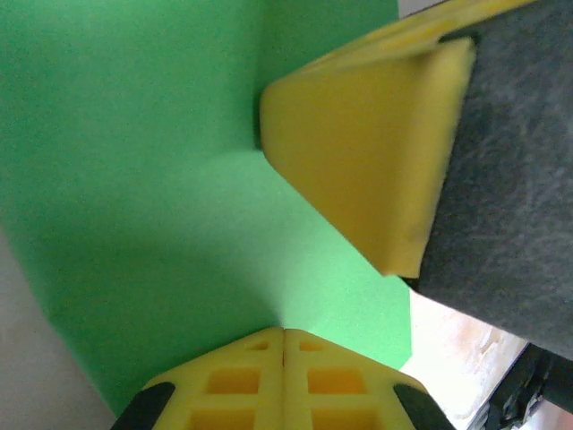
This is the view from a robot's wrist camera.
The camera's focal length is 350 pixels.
is the camera less than 90 millimetres away from the spot at pixel (62, 180)

yes

is the camera less than 100 millimetres away from the spot at pixel (158, 186)

yes

is the camera less than 660 millimetres away from the spot at pixel (517, 358)

yes

is the camera less than 28 millimetres away from the spot at pixel (264, 93)

no

is the camera less than 100 millimetres away from the spot at pixel (412, 366)

no

is the camera less than 370 millimetres away from the spot at pixel (456, 393)

yes

How far apart, point to point, are the spot at pixel (517, 358) and the spot at pixel (412, 366)? No need to be exact. Spell it out.

two hundred eleven millimetres

Say the depth of the spot at pixel (451, 380). No need to be exact. Spell it out.

one hundred ninety-nine millimetres

